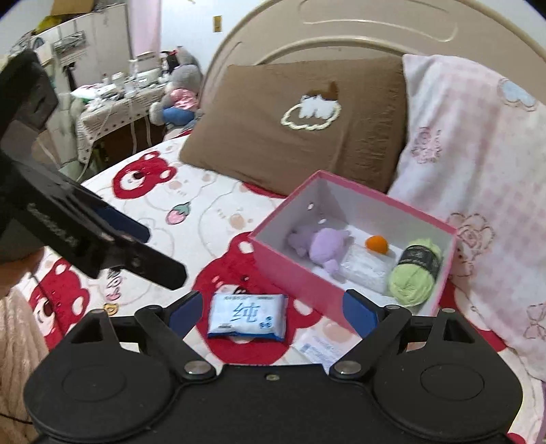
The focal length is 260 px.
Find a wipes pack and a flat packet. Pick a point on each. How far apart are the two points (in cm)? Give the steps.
Wipes pack: pixel (247, 317), depth ~ 38.1 cm
Flat packet: pixel (322, 346), depth ~ 34.3 cm
Gap across the image ~ 11.8 cm
Depth gap = 38.1 - 34.3 = 3.8 cm
Straight-line distance = sqrt(gap across the image**2 + depth gap**2) = sqrt(11.8**2 + 3.8**2) = 12.4 cm
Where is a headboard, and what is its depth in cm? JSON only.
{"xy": [341, 30], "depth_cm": 43.4}
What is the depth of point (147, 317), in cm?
7.9
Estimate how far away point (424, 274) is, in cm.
33.7
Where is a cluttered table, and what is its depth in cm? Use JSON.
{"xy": [113, 102], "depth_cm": 103.4}
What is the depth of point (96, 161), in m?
1.092
